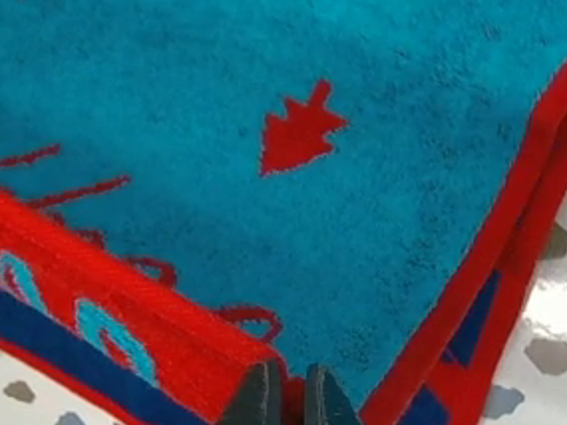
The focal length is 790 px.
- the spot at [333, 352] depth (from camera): 21.9 cm
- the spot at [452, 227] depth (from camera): 23.2 cm
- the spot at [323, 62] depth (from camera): 25.3 cm
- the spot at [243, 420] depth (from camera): 10.9 cm
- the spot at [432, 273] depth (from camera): 22.9 cm
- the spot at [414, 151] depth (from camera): 24.0 cm
